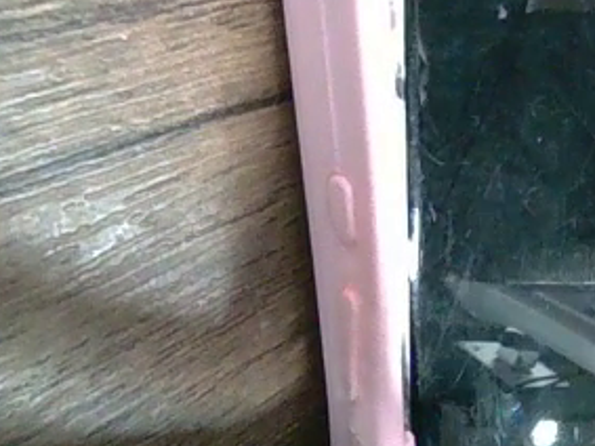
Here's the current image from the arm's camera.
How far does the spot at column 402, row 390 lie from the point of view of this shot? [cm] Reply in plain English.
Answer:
About 8.3 cm.
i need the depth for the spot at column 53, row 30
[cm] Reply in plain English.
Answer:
About 6.2 cm.
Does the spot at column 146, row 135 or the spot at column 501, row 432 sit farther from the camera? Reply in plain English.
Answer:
I think the spot at column 501, row 432.
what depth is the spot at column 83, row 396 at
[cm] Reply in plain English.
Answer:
Approximately 7.2 cm.
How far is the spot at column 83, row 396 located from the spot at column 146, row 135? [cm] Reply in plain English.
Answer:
Straight line: 2.2 cm.
